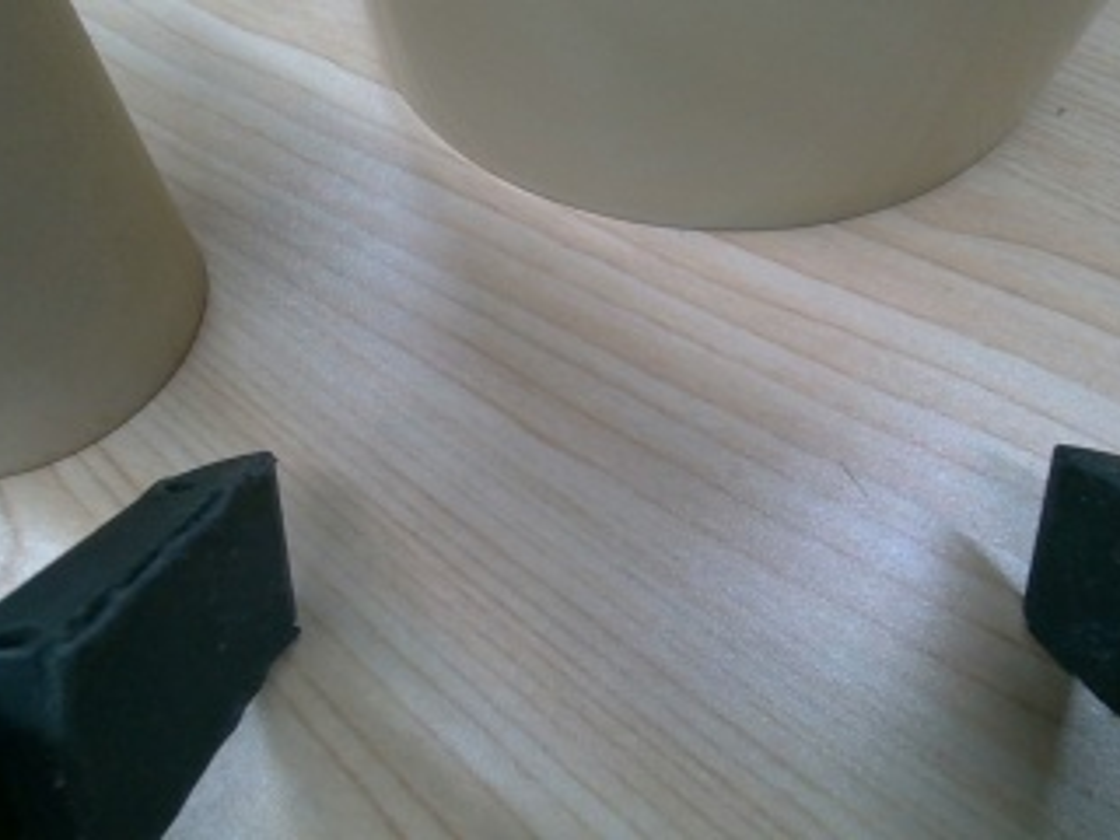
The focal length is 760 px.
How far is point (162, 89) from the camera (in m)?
0.139
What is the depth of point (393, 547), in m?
0.099
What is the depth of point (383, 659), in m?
0.093
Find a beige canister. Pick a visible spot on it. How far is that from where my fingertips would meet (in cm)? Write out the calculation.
Where the fingertips would meet: at (650, 463), depth: about 11.2 cm
Beige canister: at (677, 113), depth: about 10.5 cm
Ahead = object depth - fingertip depth = 10.5 - 11.2 = -0.7 cm
Right of the fingertips: about 0.3 cm
Down from the fingertips: about -4.9 cm
Straight-line distance = sqrt(ahead^2 + right^2 + down^2) = sqrt((-0.7)^2 + 0.3^2 + (-4.9)^2) = 5.0 cm
